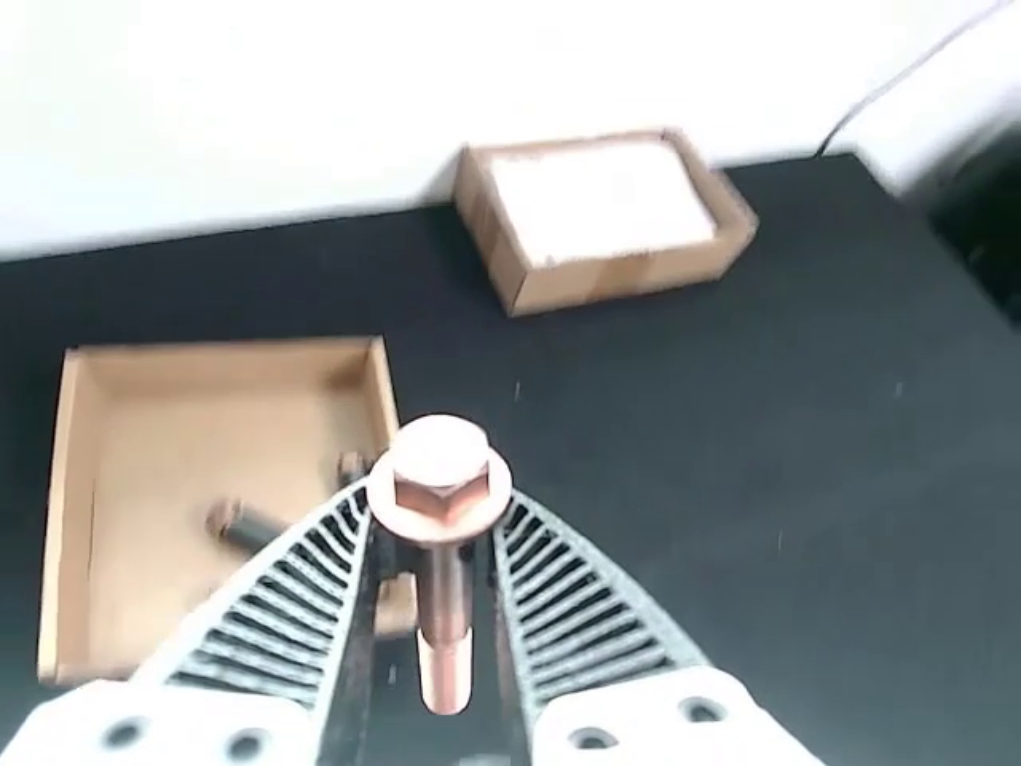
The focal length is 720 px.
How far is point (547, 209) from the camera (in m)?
0.555
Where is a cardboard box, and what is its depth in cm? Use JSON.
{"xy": [530, 288], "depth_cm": 51.3}
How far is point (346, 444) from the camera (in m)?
0.450
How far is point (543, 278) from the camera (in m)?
0.508
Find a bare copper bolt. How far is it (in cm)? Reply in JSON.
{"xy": [441, 485], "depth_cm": 11.2}
